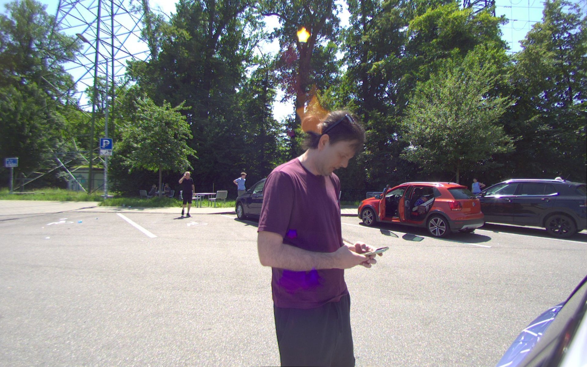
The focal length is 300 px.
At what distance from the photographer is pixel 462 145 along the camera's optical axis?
16.4 m

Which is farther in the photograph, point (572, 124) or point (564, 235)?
point (572, 124)

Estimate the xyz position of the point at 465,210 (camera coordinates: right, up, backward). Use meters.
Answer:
(4.65, -0.79, -8.02)

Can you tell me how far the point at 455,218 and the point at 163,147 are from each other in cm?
1579

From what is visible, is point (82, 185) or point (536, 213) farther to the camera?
point (82, 185)

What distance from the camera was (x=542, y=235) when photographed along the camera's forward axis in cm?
849

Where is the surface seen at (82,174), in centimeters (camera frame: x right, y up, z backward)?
(-2561, 62, -3752)

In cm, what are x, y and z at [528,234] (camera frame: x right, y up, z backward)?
(676, -148, -859)

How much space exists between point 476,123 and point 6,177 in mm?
52614

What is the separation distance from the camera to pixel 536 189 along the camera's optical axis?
355 inches

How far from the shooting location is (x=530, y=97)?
20.5 meters

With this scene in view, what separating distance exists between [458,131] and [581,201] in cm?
914

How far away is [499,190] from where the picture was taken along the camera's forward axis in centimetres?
1089

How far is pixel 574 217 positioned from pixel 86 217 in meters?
16.0

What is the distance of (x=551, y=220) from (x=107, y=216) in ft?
49.7

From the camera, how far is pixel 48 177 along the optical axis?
4453 centimetres

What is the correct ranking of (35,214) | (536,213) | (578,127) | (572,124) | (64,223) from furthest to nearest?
1. (572,124)
2. (578,127)
3. (35,214)
4. (64,223)
5. (536,213)

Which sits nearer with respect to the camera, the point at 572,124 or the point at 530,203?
the point at 530,203

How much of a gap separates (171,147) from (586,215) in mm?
18054

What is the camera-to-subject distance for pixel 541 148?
21569 mm

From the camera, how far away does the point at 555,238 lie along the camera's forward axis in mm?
8035

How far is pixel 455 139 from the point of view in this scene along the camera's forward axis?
1721cm

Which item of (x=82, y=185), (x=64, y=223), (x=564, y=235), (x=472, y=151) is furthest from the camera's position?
(x=82, y=185)
